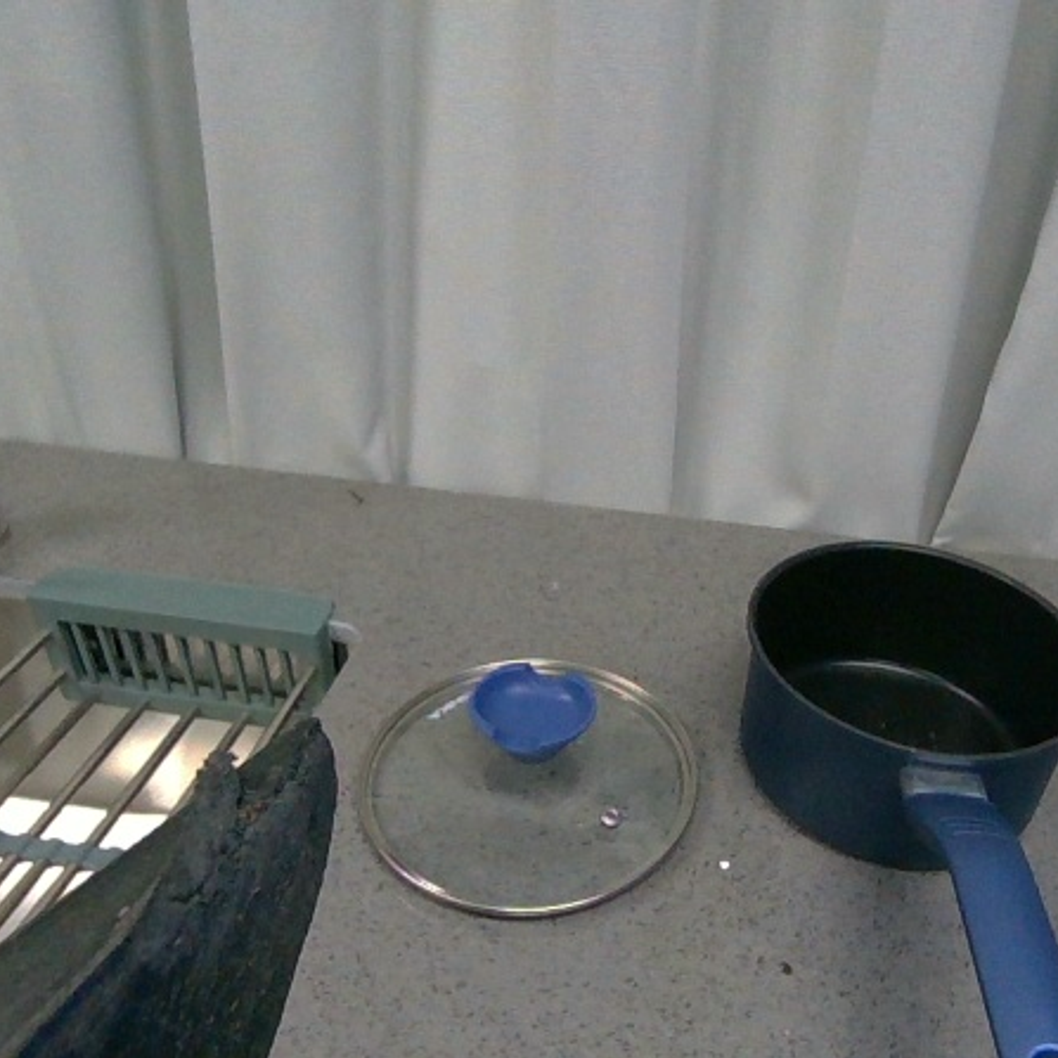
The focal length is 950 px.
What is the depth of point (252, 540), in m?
0.660
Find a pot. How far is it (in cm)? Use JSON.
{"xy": [921, 692], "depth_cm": 55.1}
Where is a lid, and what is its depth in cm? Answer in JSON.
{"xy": [536, 834], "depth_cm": 45.3}
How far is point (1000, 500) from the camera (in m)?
0.670
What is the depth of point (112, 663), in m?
0.612
